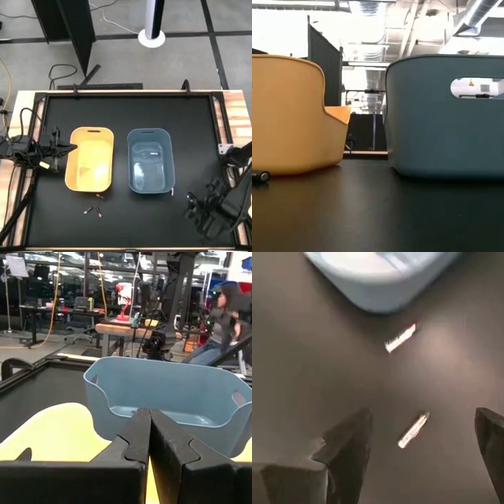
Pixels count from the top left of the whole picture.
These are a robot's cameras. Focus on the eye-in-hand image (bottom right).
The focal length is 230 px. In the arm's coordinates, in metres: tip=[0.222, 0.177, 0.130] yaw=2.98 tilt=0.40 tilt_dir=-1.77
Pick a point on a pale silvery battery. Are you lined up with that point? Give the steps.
Pale silvery battery: at (413, 430)
Going straight down, the gripper lands at: (408, 400)
Error right in the image ≈ 0.006 m
Error up in the image ≈ -0.032 m
Image right, in the arm's axes = (cos(yaw), sin(yaw)) = (cos(2.98), sin(2.98)) = (-0.987, 0.161)
Image up, in the arm's axes = (-sin(yaw), cos(yaw)) = (-0.161, -0.987)
Move = error right × image right + error up × image up = 0.006 × (-0.987, 0.161) + (-0.032) × (-0.161, -0.987) = (-0.001, 0.033) m
Target = tip + move = (0.222, 0.177) + (-0.001, 0.033) = (0.221, 0.210) m
Length of the move = √((-0.001)² + 0.033²) = 0.033 m
Lined up (within 0.02 m)? 0.033 ≥ 0.02, so no
